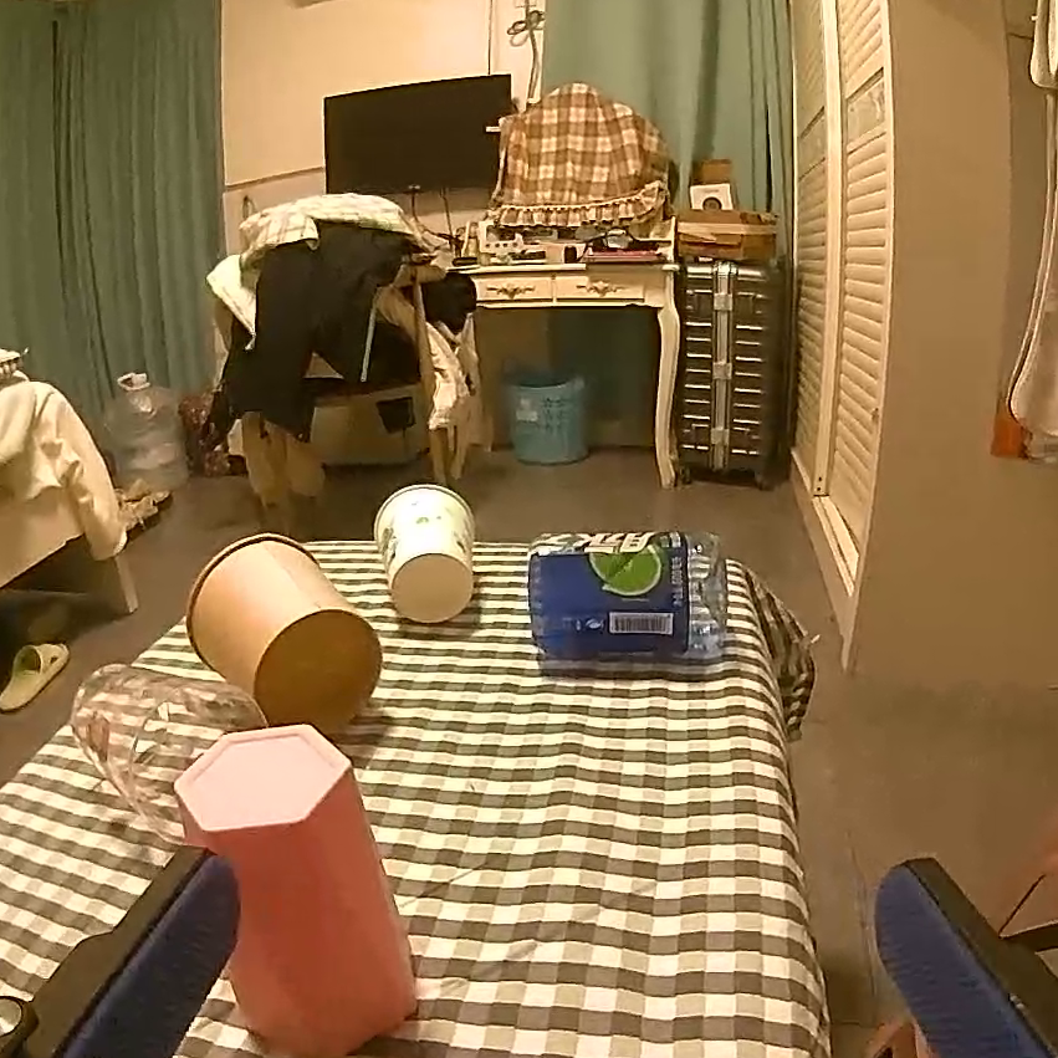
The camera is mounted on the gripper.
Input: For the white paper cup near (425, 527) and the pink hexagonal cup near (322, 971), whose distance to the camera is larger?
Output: white paper cup
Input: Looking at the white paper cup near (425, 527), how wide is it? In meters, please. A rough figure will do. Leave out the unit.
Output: 0.06
